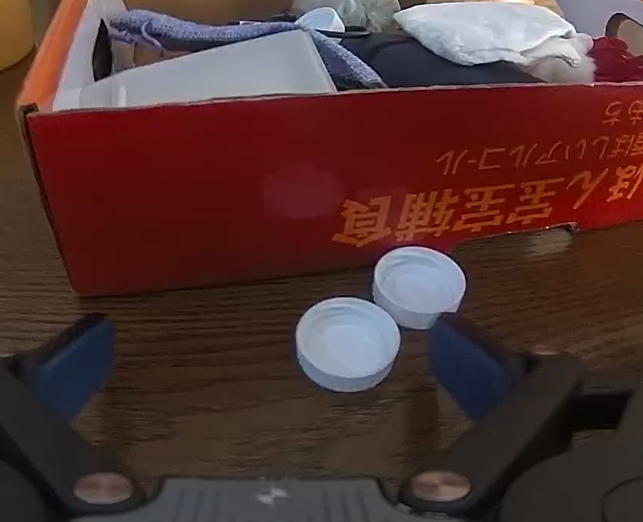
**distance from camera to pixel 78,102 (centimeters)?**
16.7 centimeters

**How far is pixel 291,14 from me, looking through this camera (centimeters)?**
34.6 centimeters

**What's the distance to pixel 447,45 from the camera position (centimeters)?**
20.6 centimeters

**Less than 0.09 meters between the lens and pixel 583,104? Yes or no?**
No

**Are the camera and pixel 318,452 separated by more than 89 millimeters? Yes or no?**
Yes

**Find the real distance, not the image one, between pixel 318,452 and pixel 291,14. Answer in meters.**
0.288 meters

